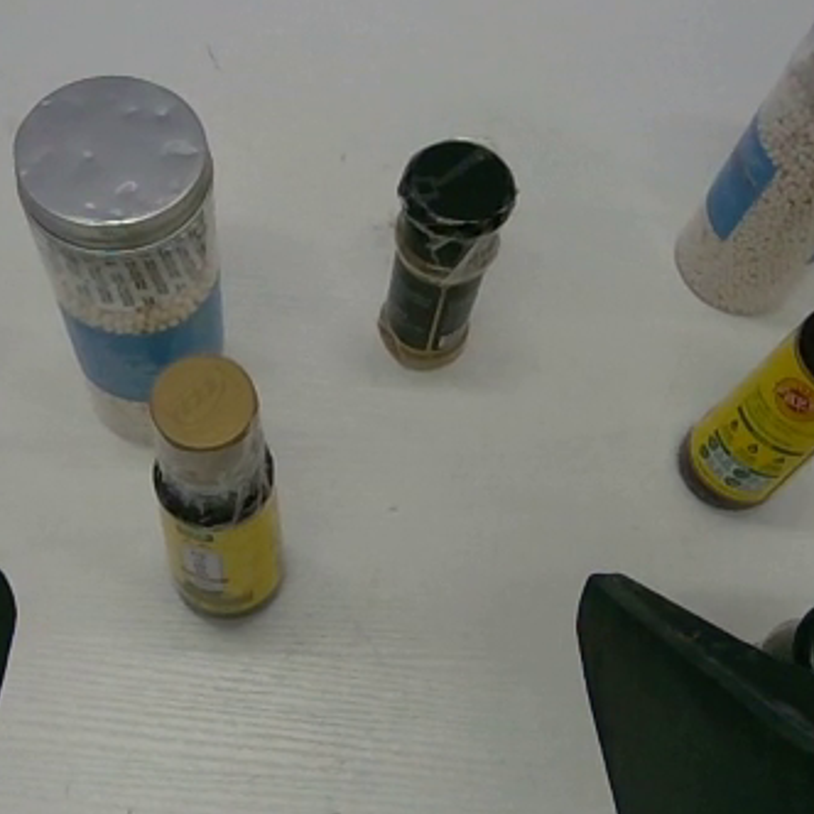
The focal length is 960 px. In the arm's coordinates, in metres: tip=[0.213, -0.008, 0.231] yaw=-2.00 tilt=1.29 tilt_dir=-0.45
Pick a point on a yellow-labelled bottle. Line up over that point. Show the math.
Yellow-labelled bottle: at (216, 521)
Spot straight below the gripper: (280, 765)
Error right in the picture ≈ -0.021 m
Error up in the picture ≈ 0.058 m
Picture right, in the arm's axes = (cos(yaw), sin(yaw)) = (cos(-2.00), sin(-2.00)) = (-0.416, -0.909)
Picture up, in the arm's axes = (-sin(yaw), cos(yaw)) = (0.909, -0.416)
Move = error right × picture right + error up × picture up = -0.021 × (-0.416, -0.909) + 0.058 × (0.909, -0.416) = (0.061, -0.005) m
Goal = tip + move = (0.213, -0.008) + (0.061, -0.005) = (0.274, -0.013) m
Distance to move = √(0.061² + (-0.005)²) = 0.061 m
Lined up already (within 0.02 m)? 0.061 ≥ 0.02, so no
